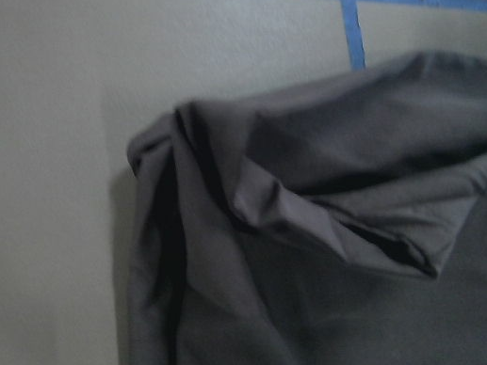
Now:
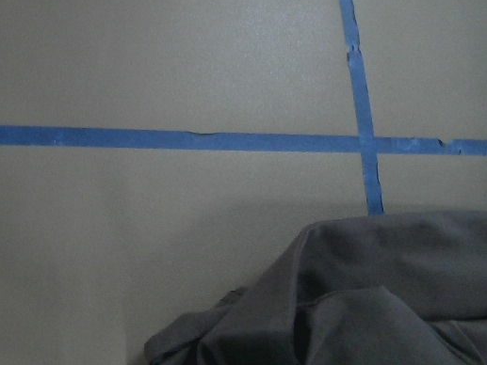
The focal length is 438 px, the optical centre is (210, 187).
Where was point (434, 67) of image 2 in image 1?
out of view
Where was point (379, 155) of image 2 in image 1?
[358, 2]
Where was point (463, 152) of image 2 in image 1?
[441, 5]
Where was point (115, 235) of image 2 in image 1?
[96, 61]
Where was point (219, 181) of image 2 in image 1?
[199, 16]
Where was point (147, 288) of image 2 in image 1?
[130, 111]
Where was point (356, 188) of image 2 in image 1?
[337, 31]
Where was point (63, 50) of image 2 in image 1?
out of view
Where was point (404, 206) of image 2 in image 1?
[384, 50]
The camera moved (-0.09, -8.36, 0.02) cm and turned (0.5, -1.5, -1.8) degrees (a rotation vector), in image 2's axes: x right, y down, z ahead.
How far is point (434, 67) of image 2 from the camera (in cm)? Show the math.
Same point in image 1: out of view, so can't triangulate
Depth by eye: about 27.3 cm
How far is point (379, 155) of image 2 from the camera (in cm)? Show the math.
Same point in image 1: (358, 2)
Lens distortion: small
With the camera's turn undone = (358, 2) rotated by (-0.5, 1.5, 1.8) degrees = (376, 10)
Parallax in y = 10 - 155 = -145 px
Pixels from centre = 10 - 187 = -177 px
Depth = (focal length * move down - pixels from centre * move ahead) / parallax = (438 * (-8.36) - (-177) * 0.02) / (-145) = (-3661.68 - (-3.54)) / (-145) = -3658.14 / (-145) = 25.2 cm
